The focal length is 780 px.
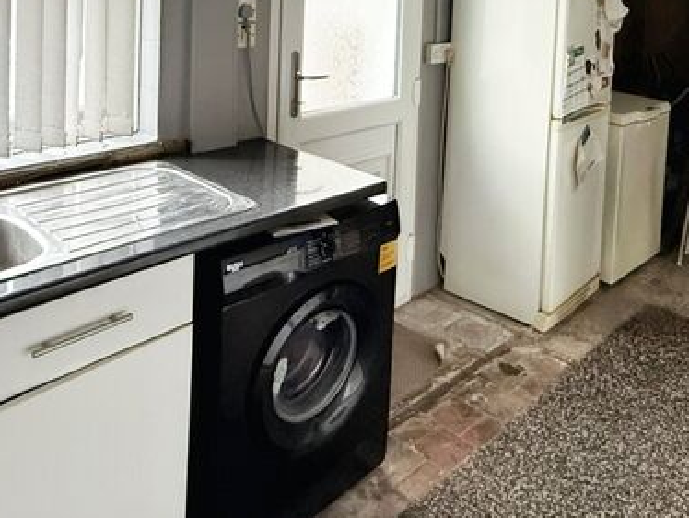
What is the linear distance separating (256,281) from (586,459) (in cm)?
131

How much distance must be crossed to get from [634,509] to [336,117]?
5.49ft

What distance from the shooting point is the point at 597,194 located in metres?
3.43

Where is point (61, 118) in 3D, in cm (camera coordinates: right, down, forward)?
(-77, -40, 221)

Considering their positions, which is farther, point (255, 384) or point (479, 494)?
point (479, 494)

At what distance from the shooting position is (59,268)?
1631 millimetres

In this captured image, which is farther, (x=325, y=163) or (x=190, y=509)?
(x=325, y=163)

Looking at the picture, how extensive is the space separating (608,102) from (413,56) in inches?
36.0

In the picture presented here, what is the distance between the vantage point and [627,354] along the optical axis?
3165 mm

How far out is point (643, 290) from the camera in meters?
3.77

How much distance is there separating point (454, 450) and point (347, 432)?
18.4 inches

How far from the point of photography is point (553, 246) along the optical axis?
10.6 feet

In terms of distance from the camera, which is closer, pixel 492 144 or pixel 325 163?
pixel 325 163

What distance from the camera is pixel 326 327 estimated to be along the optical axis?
219 cm

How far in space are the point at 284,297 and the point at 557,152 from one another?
1.57m

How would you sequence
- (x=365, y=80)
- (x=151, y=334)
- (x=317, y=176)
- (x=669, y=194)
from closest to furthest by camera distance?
(x=151, y=334)
(x=317, y=176)
(x=365, y=80)
(x=669, y=194)

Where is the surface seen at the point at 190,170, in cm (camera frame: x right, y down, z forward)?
(-44, -27, 232)

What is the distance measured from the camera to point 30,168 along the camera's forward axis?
7.14ft

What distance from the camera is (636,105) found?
3.72 m

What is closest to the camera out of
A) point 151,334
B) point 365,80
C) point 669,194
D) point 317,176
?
point 151,334

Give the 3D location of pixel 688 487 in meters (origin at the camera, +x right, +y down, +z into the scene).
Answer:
(1.05, 0.68, 2.41)

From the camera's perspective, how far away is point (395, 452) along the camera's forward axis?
8.54 feet

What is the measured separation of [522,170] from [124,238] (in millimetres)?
1899
